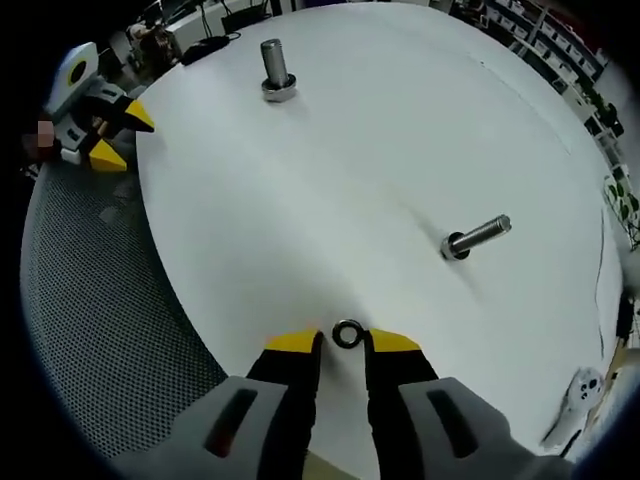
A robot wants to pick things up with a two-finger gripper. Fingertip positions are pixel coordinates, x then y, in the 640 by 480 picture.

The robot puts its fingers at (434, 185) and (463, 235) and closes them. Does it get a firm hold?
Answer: No

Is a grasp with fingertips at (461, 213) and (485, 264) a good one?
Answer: Yes

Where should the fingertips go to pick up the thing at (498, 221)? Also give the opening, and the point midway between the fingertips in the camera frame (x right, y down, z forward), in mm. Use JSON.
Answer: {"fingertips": [[447, 267], [493, 214]], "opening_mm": 55, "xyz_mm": [83, -1, 104]}

